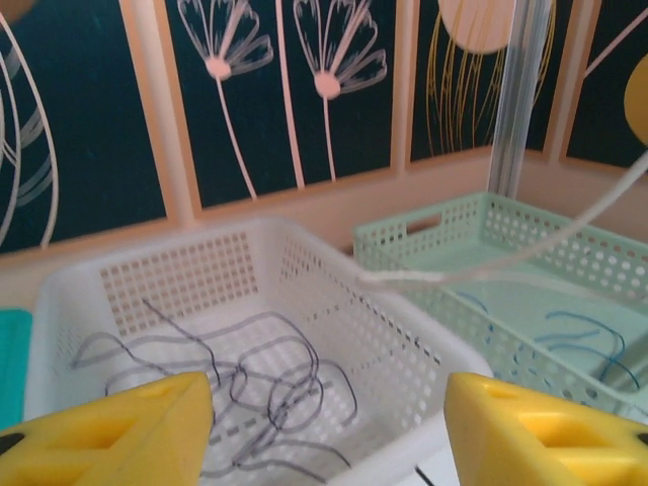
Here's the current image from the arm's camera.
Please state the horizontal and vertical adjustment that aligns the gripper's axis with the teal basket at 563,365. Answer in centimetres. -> Right: 17.4 cm, then down: 13.5 cm.
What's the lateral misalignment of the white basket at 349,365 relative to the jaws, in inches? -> Right: 0.9 in.
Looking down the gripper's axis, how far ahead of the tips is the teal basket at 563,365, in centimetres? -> About 15.3 cm.
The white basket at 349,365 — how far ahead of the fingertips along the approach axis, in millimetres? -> About 223 mm.
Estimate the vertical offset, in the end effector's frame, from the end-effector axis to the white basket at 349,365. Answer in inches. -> Down: 7.9 in.
